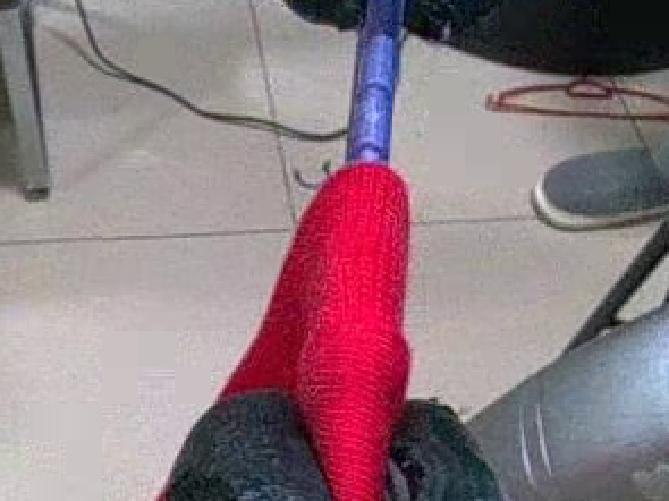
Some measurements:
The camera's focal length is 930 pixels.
How far away does point (x=332, y=261) sit from the point where this was shot?

About 3.5 in.

closer one? point (x=5, y=53) / point (x=388, y=268)

Point (x=388, y=268).

Guess how far point (x=647, y=157) is from the lens.

About 54.7 in.

How far back from the lens is point (x=375, y=250)?

About 3.5 in.

depth of point (x=368, y=143)

About 4.2 in.

the depth at point (x=647, y=354)?

About 16.0 in.

distance from point (x=388, y=268) to point (x=332, y=261)?

About 0.2 in.

What is the true 3D distance from point (x=368, y=143) to point (x=647, y=157)?

About 53.6 in.

